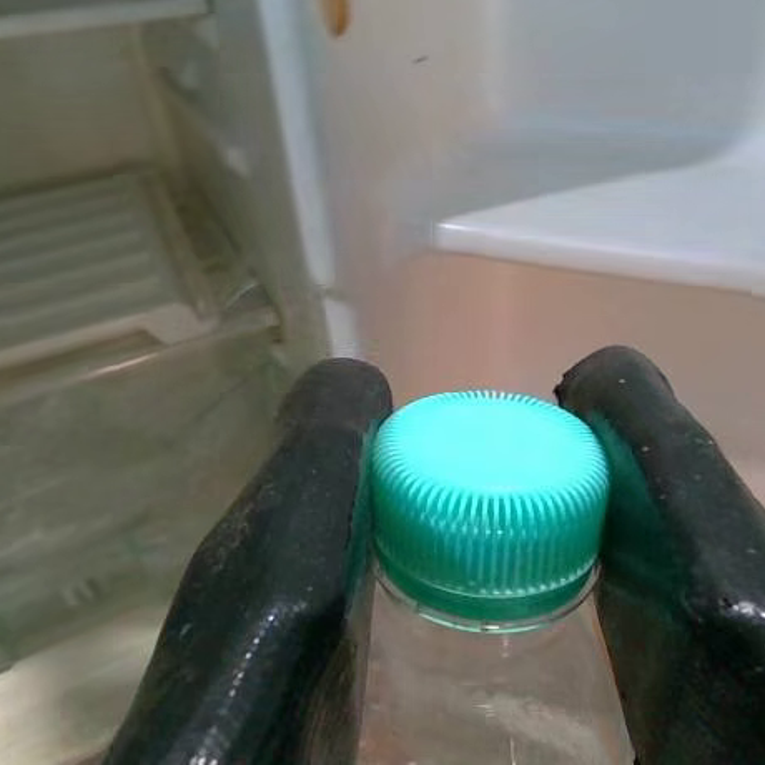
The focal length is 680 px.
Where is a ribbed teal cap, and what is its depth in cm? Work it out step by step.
Location: (489, 481)
Opposite edges: (375, 506), (606, 506)
Apparent size = 606 - 375 = 231 px
Real size ≈ 2.5 cm
Distance from the camera = focal length × real size / apparent size = 680 × 2.5 / 231 = 7.4 cm
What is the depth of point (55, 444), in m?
0.392
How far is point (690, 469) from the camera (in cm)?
6.8
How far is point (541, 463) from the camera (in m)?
0.075
